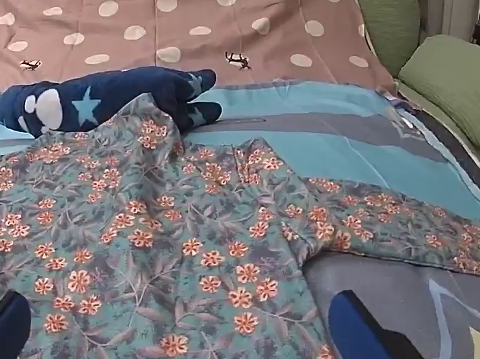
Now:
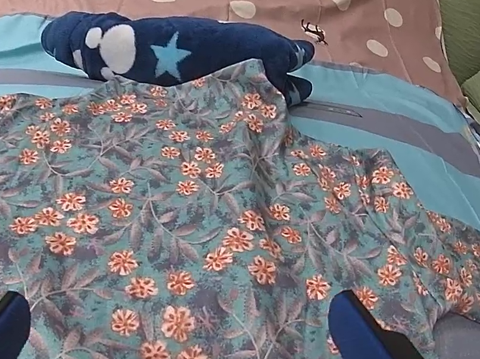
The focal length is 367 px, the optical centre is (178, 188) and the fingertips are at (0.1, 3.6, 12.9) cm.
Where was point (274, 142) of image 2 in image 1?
[164, 153]
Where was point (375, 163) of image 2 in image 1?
[251, 149]
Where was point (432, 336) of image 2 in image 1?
[300, 268]
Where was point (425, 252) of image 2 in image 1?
[299, 207]
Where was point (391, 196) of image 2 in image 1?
[262, 170]
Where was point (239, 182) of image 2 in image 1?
[128, 184]
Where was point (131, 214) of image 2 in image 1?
[52, 220]
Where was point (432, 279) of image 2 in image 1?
[301, 225]
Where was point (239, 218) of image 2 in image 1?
[125, 207]
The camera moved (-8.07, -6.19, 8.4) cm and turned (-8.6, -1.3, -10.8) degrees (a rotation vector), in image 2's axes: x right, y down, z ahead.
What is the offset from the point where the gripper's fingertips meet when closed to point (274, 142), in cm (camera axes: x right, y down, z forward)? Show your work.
In image 1: (164, 153)
Lens distortion: small
Without the rotation = (164, 153) rotated by (8.6, 1.3, 10.8) degrees = (184, 95)
Shift in x = 184 − 274 = -90 px
Pixels from centre = 184 − 178 = 6 px
Depth = (focal length × move right − pixels from centre × move ahead) / shift = (367 × (-8.07) − 6 × 8.4) / (-90) = (-2961.69 − 50.4) / (-90) = -3012.09 / (-90) = 33.5 cm
Right of the camera ≈ 9.0 cm
Down from the camera ≈ -4.3 cm
Offset = (right, down, depth) − fingertips = (9.0, -4.3, 33.5) − (0.1, 3.6, 12.9) = (8.9, -7.9, 20.6) cm
Between the fingers? no
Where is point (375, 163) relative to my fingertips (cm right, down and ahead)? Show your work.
In image 1: (251, 149)
Lens distortion: too large to triangulate
Depth ≈ 30.5 cm
Right of the camera ≈ 18.3 cm
Down from the camera ≈ -2.4 cm
Offset = (right, down, depth) − fingertips = (18.3, -2.4, 30.5) − (0.1, 3.6, 12.9) = (18.2, -6.0, 17.6) cm
Between the fingers? no
